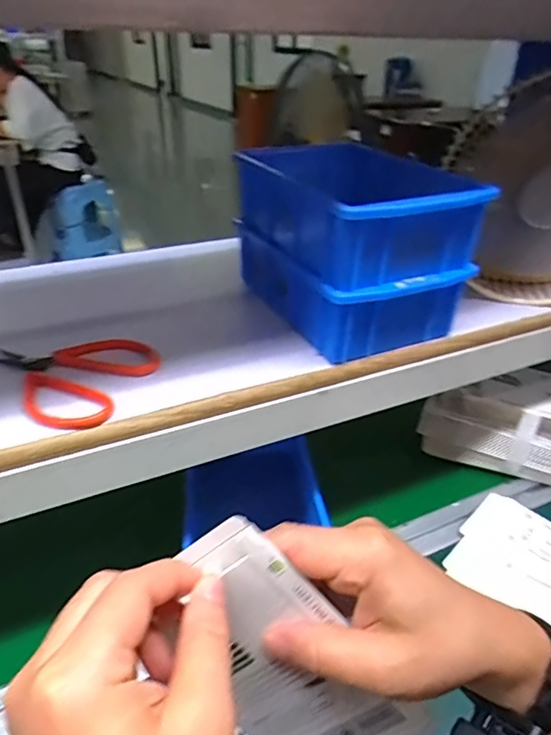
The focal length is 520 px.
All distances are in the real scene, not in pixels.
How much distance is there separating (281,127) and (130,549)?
906 millimetres

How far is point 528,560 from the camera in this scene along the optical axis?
0.490 m

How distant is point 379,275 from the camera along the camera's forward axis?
367mm

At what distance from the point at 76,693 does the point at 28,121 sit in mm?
2637

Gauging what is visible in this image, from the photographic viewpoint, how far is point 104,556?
2.938 ft

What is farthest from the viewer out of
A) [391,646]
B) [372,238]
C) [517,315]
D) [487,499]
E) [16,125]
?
[16,125]

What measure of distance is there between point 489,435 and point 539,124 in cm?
33.0

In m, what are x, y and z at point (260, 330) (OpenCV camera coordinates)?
(-0.016, -0.040, 0.557)

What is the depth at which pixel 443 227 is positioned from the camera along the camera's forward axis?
36.3 centimetres

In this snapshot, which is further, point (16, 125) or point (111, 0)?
point (16, 125)

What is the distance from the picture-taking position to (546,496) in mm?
615

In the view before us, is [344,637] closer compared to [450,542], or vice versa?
[344,637]

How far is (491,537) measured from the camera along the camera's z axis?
20.34 inches

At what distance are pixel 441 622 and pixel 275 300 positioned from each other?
0.972 feet

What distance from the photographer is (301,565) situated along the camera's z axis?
0.240 metres

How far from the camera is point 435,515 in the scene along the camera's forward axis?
1.911 ft

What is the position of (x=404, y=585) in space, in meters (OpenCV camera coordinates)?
(0.058, 0.097, 0.233)

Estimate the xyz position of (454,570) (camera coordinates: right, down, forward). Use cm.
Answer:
(17.2, 19.7, 50.3)

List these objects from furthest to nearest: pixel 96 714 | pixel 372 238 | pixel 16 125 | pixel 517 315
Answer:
pixel 16 125, pixel 517 315, pixel 372 238, pixel 96 714

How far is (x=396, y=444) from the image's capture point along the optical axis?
0.654 m

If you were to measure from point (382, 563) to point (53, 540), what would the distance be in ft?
2.602

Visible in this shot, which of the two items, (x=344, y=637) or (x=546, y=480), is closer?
(x=344, y=637)

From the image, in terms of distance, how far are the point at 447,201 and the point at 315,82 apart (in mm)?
805
